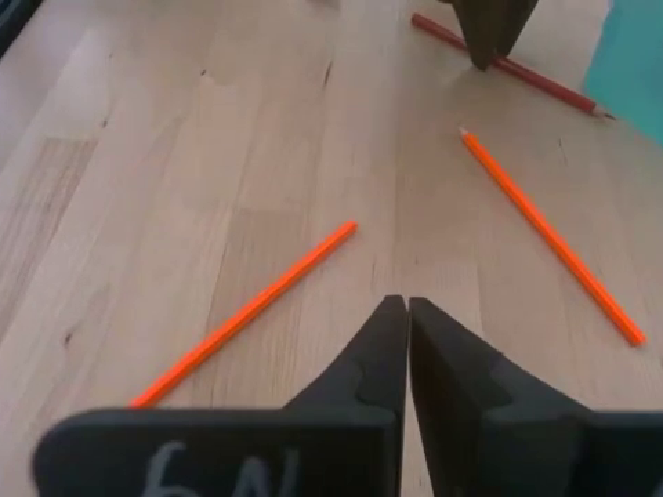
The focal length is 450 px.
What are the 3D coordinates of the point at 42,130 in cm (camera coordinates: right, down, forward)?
(-18.6, -7.6, 30.4)

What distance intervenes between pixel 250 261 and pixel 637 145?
273 mm

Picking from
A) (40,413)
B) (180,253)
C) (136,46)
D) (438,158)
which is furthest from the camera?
(136,46)

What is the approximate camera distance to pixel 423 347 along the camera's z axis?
84mm

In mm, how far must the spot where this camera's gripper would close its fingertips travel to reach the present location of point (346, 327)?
125

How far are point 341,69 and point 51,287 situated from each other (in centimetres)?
23.5

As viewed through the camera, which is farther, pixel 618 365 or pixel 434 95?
pixel 434 95

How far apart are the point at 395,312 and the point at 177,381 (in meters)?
0.157

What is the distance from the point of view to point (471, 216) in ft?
0.870

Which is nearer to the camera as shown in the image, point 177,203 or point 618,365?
point 618,365

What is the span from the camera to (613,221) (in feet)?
0.859

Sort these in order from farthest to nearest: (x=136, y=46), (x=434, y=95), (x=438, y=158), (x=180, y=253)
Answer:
(x=136, y=46) > (x=434, y=95) > (x=438, y=158) > (x=180, y=253)

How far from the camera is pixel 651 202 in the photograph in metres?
0.269

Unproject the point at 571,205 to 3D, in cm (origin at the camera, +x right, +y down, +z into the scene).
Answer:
(15.0, -2.7, 26.9)

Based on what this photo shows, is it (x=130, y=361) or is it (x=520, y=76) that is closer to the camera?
(x=130, y=361)

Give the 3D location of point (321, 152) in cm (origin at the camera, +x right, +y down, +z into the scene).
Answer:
(-0.6, -6.2, 29.2)

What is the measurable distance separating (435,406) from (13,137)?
12.96 inches

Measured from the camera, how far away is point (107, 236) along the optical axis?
261 millimetres

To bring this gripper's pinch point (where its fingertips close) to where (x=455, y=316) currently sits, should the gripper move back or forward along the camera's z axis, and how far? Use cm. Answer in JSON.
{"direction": "forward", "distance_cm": 12.4}

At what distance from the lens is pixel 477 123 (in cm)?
30.5

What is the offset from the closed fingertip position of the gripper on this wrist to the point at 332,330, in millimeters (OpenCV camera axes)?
(-19, 23, 121)

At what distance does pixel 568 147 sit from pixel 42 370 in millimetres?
332

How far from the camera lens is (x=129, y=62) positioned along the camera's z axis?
0.340m

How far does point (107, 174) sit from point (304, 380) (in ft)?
0.583

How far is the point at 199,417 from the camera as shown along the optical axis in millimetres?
35

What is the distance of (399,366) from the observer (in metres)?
0.071

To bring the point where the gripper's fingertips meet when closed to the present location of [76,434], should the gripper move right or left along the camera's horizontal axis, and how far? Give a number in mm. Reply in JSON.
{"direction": "left", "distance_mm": 39}
